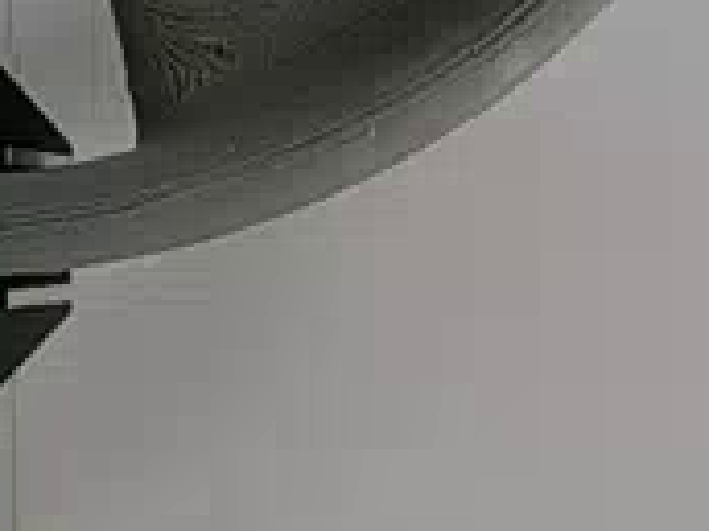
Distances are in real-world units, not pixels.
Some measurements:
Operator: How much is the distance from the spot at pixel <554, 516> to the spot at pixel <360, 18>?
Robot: 30 cm.
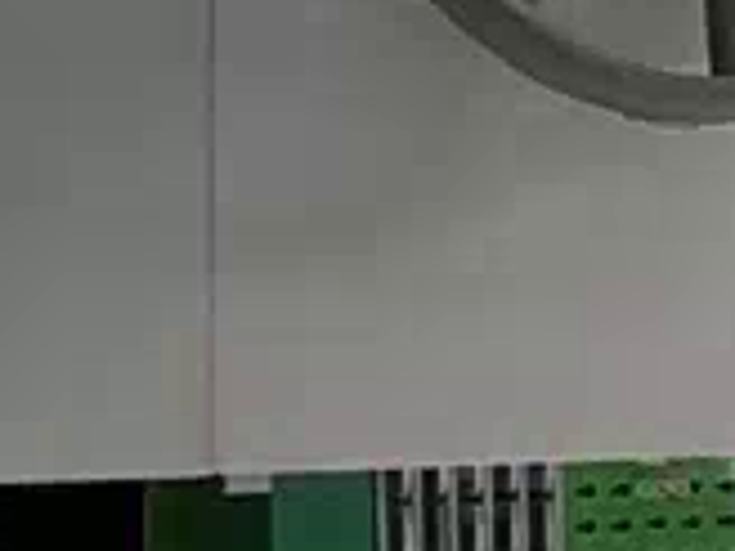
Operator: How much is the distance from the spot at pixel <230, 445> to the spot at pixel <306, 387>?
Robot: 4 cm.
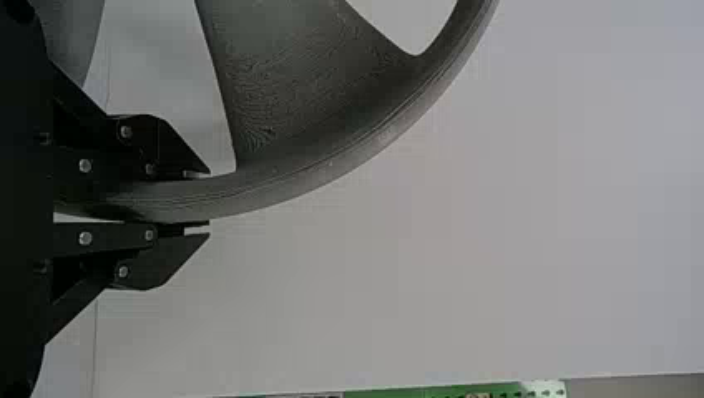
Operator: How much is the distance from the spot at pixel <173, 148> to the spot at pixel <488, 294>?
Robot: 36 cm.
